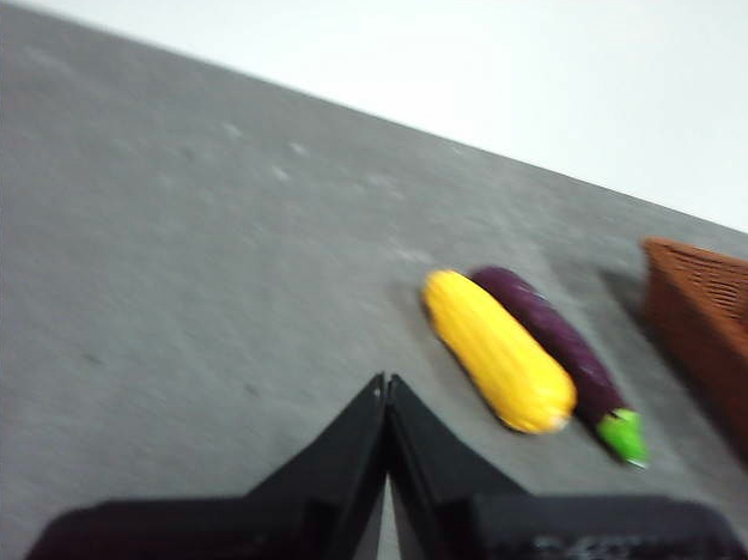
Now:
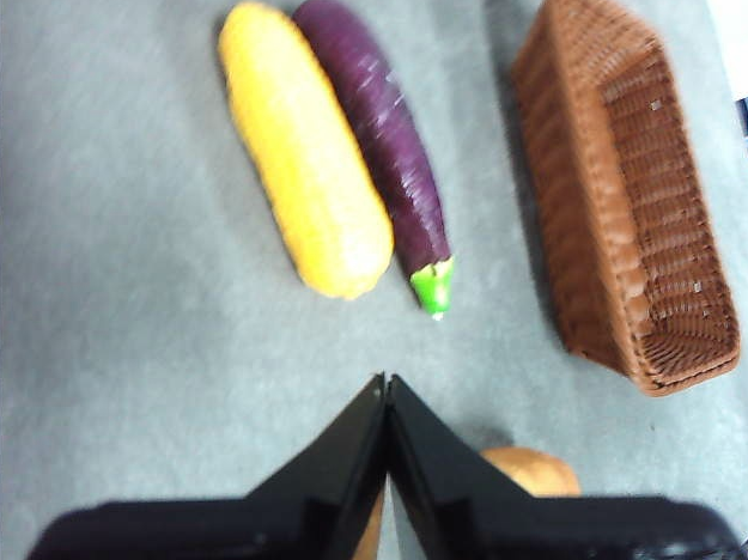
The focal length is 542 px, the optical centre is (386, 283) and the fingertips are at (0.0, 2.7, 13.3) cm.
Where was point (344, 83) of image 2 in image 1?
[509, 301]
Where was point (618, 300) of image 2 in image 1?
out of view
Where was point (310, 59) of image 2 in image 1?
[484, 292]
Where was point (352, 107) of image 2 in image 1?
[519, 313]
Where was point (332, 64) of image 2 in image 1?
[498, 293]
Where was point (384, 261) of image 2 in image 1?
[569, 398]
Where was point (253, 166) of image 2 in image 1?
[454, 355]
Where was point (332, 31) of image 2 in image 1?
[493, 277]
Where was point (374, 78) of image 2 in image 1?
[529, 294]
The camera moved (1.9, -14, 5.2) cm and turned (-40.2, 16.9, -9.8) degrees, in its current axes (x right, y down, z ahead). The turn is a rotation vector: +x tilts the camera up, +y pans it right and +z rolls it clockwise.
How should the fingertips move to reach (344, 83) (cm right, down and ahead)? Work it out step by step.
Same point in image 1: (509, 301)
Lens distortion: small
Corrected for the turn = (509, 301) rotated by (40.2, -16.9, 9.8) degrees = (384, -127)
Shift in y = -127 - 83 = -210 px
Pixels from centre = -127 - 283 = -410 px
Depth = (focal length * move down - pixels from centre * move ahead) / shift = (542 * (-14) - (-410) * 5.2) / (-210) = (-7588 - (-2132)) / (-210) = -5456 / (-210) = 26.0 cm
Right of the camera = (x - centre x) * depth / focal length = (344 - 386) * 26.0 / 542 = -2.0 cm
Down from the camera = (y - centre y) * depth / focal length = (83 - 283) * 26.0 / 542 = -9.6 cm
Offset = (right, down, depth) - fingertips = (-2.0, -9.6, 26.0) - (0.0, 2.7, 13.3) = (-2.0, -12.3, 12.7) cm
Would closing now pinch that exact spot? no
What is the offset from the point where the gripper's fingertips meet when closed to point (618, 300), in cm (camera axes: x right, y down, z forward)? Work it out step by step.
Same point in image 1: out of view, so can't triangulate
Estimated depth ~ 33.6 cm
Right of the camera = (x - centre x) * depth / focal length = (618 - 386) * 33.6 / 542 = 14.4 cm
Down from the camera = (y - centre y) * depth / focal length = (300 - 283) * 33.6 / 542 = 1.1 cm
Offset = (right, down, depth) - fingertips = (14.4, 1.1, 33.6) - (0.0, 2.7, 13.3) = (14.4, -1.6, 20.3) cm
Would closing now pinch that exact spot? no
